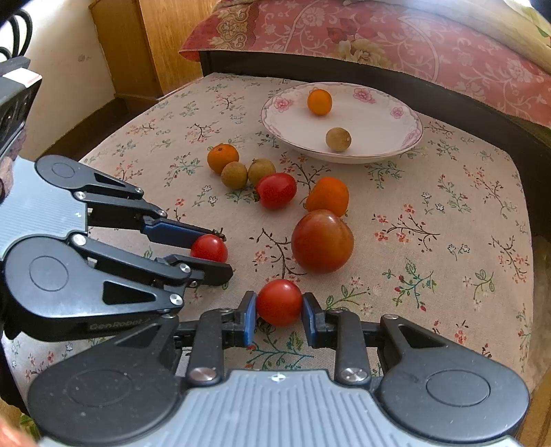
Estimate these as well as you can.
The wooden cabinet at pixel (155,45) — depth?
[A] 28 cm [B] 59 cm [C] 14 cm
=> B
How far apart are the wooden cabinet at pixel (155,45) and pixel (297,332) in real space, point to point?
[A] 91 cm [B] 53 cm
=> A
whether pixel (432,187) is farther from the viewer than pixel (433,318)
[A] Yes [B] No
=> A
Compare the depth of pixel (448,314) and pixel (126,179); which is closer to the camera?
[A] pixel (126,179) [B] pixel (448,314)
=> B
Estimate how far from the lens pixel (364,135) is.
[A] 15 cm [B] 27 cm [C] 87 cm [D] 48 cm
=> B
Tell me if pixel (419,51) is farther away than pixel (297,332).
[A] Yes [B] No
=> A
